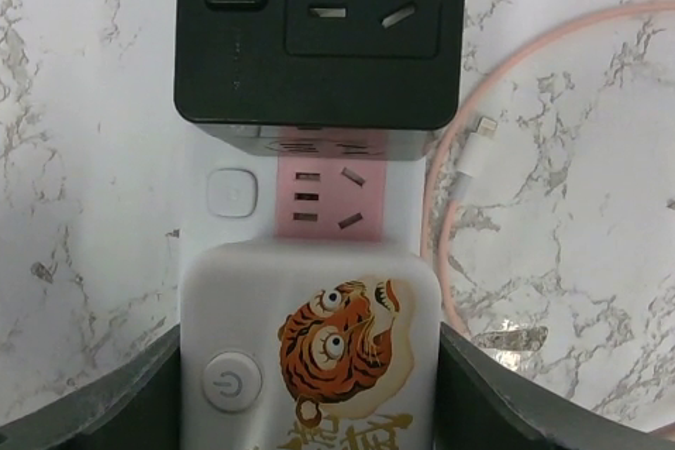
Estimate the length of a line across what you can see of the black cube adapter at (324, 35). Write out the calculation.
True span ≈ 5.7 cm
Edges: (176, 31), (459, 39)
Span in pixels = √((459 − 176)² + (39 − 31)²) = 283 px
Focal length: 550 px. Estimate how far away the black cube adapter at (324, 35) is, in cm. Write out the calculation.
Distance = focal length × true span ÷ span in pixels = 550 × 5.7 ÷ 283 = 11.1 cm
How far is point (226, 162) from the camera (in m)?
0.189
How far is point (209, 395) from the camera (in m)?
0.117
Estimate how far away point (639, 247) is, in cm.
19.0
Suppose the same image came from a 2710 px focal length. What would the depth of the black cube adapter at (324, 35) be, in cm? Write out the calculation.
Distance = focal length × true span ÷ span in pixels = 2710 × 5.7 ÷ 283 = 54.6 cm
